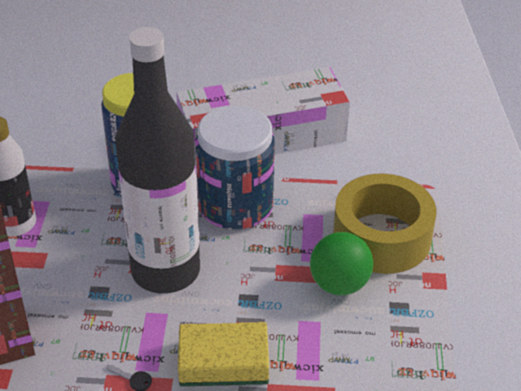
The straight-line distance between the sponge at pixel x=223, y=354 and the key at pixel x=134, y=378 is 9.1 centimeters.
From the viewpoint of this photo, the sponge at pixel x=223, y=354 is 97.0 centimeters away.
The image puts the key at pixel x=134, y=378 at a depth of 97.9 centimeters.
The distance of the spot at pixel x=125, y=94 from the jar at pixel x=235, y=167 is about 14.6 centimeters.
Straight-line distance, the spot at pixel x=155, y=243 to the spot at pixel x=216, y=240: 12.4 centimeters.
The real-world distance between the spot at pixel x=240, y=347 and the spot at pixel x=181, y=204 is approximately 15.2 centimeters.
In the depth comparison of the spot at pixel x=240, y=347 and the spot at pixel x=201, y=215, the closer one is the spot at pixel x=240, y=347.
